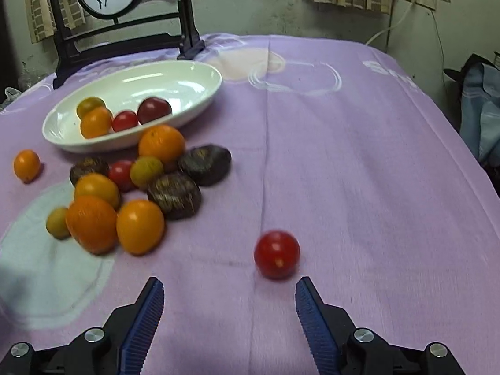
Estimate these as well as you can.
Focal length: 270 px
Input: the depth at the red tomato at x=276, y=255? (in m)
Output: 0.158 m
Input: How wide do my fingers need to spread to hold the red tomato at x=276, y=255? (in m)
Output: 0.029 m
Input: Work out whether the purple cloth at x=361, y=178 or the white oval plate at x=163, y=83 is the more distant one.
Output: The white oval plate
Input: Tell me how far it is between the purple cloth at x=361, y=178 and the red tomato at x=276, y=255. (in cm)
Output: 12.5 cm
